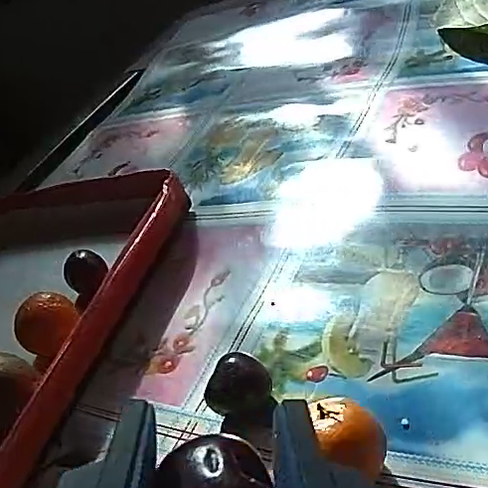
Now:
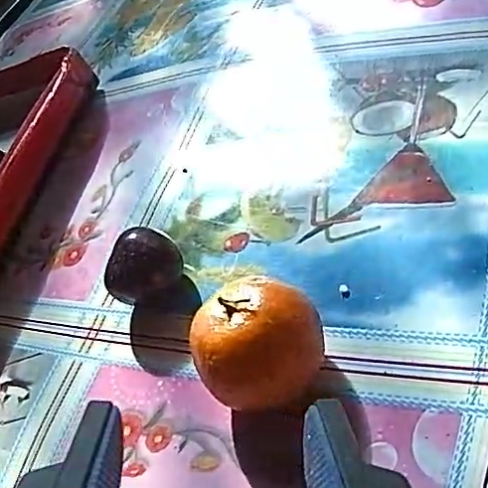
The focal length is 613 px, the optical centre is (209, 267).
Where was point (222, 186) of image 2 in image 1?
[305, 322]
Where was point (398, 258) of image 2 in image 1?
[449, 402]
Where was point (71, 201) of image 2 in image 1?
[164, 315]
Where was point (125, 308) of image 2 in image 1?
[216, 418]
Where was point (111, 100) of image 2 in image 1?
[202, 225]
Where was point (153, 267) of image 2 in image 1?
[247, 388]
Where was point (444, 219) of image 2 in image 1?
out of view
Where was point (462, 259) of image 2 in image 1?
out of view
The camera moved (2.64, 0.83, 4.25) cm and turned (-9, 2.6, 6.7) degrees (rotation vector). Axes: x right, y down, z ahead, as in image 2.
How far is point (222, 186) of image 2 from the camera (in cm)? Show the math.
Match in image 1: (305, 322)
Lens distortion: small
Without the rotation = (305, 322) rotated by (9, -2.6, -6.7) degrees = (277, 216)
Shift in x = 277 - 222 = 55 px
Pixels from centre = 277 - 209 = 68 px
Depth = (focal length × move right - pixels from centre × move ahead) / shift = (613 × 2.64 - 68 × 4.25) / 55 = (1618.32 - 289) / 55 = 1329.32 / 55 = 24.2 cm
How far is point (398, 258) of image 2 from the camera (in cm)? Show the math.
Match in image 1: (449, 402)
Lens distortion: too large to triangulate
Estimated depth ≈ 17.7 cm
